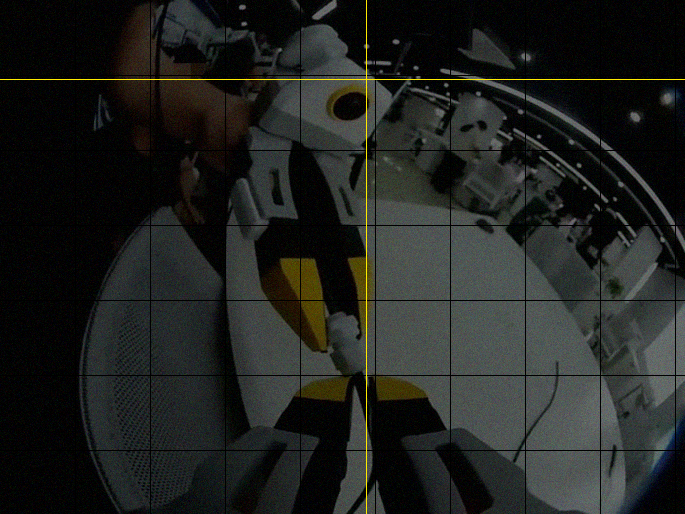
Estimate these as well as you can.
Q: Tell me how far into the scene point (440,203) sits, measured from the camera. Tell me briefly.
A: The depth is 2.98 m.
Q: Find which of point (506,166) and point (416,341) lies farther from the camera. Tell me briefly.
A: Point (506,166) is deeper.
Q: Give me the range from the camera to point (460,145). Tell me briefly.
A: 2.74 m from the camera.
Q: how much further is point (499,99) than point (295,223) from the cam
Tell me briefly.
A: by 3.14 m
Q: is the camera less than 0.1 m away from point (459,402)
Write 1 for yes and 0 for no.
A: 0
